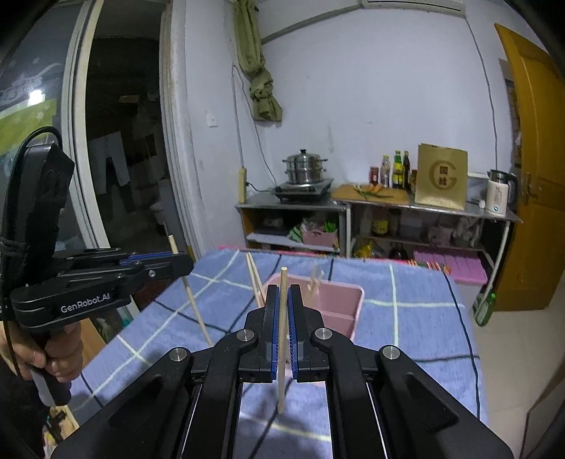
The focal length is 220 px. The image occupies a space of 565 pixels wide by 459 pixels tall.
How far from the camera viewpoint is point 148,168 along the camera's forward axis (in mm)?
2773

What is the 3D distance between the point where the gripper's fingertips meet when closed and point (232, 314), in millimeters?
378

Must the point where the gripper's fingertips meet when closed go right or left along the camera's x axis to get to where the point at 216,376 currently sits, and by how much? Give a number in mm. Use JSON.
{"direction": "left", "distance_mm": 22}

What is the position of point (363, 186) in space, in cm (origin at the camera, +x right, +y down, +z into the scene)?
(53.3, -32.2, 130.3)

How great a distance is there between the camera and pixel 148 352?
35.5 cm

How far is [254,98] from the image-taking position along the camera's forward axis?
1.444 m

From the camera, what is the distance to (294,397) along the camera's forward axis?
269mm

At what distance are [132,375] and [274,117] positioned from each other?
1.764 meters

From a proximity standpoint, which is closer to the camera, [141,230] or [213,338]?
[213,338]

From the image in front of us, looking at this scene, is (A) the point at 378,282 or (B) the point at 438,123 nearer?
(A) the point at 378,282

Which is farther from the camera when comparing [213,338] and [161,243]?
[161,243]

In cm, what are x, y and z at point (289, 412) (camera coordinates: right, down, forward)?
(1.3, 25.9, 24.3)

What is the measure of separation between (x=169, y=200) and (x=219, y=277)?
150.9cm

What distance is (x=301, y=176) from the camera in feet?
4.438

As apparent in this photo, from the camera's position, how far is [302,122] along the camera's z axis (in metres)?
1.515

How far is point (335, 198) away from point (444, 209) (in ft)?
2.021

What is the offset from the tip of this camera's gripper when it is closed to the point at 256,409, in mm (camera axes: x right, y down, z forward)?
(-38, 225, 123)

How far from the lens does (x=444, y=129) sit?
3.378 ft

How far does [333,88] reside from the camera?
1.292 metres

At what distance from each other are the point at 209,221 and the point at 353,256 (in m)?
0.975

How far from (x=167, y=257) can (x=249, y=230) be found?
1.452m

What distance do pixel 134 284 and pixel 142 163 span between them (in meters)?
3.464

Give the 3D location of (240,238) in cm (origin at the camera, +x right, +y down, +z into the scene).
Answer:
(-29.7, 0.8, 157.2)

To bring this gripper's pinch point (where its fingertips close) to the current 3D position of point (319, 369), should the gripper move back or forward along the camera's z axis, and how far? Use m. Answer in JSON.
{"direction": "back", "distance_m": 0.065}

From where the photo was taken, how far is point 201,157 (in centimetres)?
116.6

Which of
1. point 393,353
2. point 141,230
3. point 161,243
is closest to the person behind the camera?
point 393,353

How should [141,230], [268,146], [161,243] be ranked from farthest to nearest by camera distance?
[141,230] > [161,243] > [268,146]
